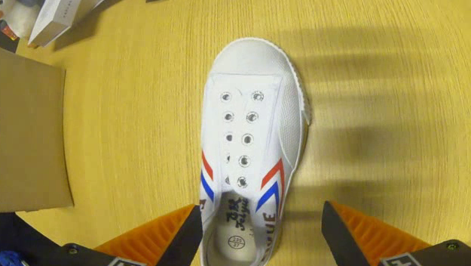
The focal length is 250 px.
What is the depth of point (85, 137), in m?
0.300
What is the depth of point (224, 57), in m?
0.206
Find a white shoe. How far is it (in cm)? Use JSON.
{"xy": [255, 117], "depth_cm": 18.4}
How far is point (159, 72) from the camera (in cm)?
28.0
